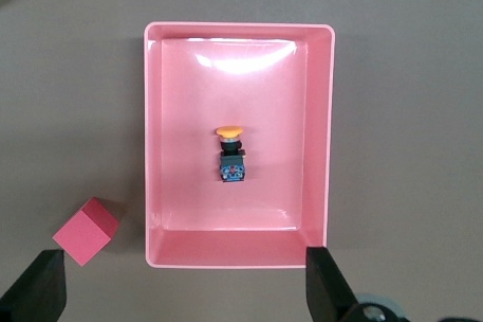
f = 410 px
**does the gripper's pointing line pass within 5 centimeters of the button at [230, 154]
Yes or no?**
no

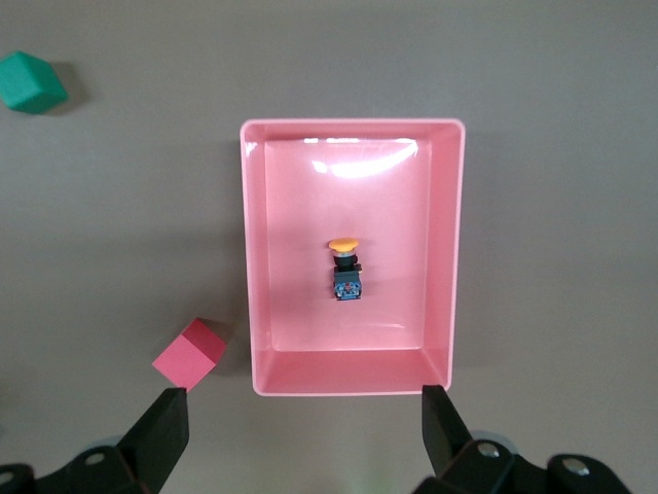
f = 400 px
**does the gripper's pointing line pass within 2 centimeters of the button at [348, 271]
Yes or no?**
no

